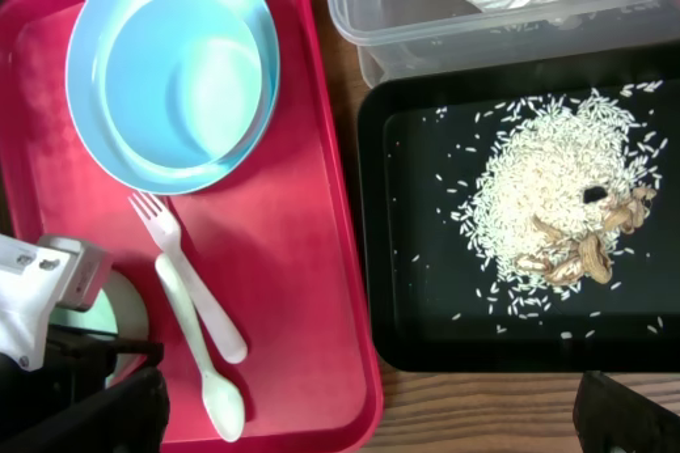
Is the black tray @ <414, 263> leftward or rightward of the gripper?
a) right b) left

a

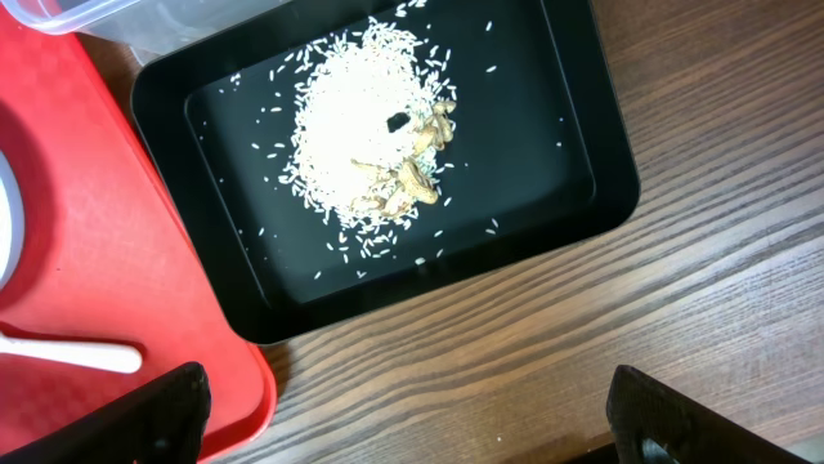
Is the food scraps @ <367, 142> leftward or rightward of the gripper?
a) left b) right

a

